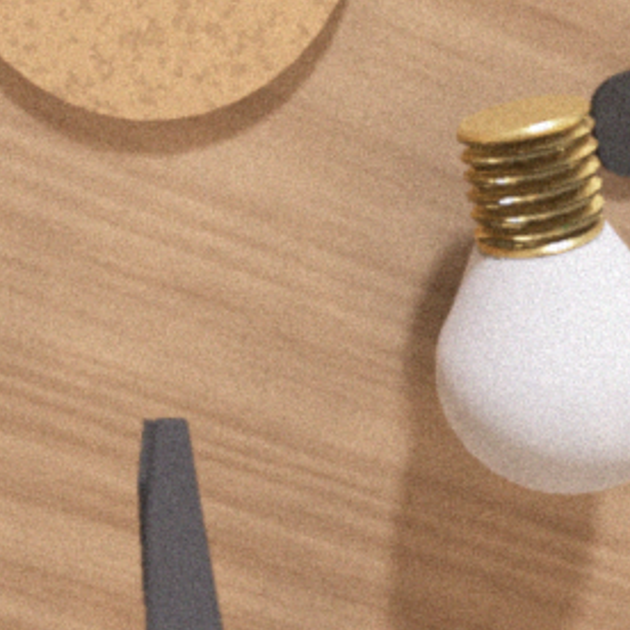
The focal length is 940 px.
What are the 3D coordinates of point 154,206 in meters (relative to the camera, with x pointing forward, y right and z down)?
(0.214, -0.037, -0.025)

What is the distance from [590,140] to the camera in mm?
191

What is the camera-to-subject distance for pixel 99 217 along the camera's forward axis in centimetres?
21.3

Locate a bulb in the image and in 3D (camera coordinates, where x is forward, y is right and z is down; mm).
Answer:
(555,316), at (187, 46, 0)

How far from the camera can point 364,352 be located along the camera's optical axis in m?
0.234

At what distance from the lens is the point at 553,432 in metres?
0.189

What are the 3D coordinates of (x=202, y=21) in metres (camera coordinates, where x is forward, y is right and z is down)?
(0.196, -0.024, -0.062)

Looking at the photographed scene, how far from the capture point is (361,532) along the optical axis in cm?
25.4

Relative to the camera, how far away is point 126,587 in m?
0.253

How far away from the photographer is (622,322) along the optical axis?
0.617ft

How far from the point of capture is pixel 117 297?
0.221 m
